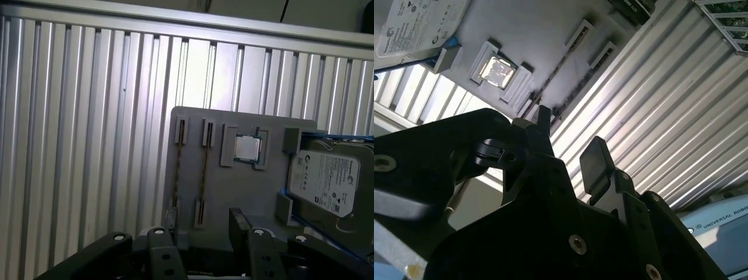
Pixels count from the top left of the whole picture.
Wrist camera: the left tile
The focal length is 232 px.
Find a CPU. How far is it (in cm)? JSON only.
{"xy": [245, 147], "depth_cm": 31.1}
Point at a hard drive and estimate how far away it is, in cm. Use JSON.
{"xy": [327, 181], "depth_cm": 24.0}
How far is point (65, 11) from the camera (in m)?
0.31
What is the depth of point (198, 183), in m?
0.32
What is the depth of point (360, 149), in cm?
20.3
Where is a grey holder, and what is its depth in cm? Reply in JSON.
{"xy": [233, 192], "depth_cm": 32.2}
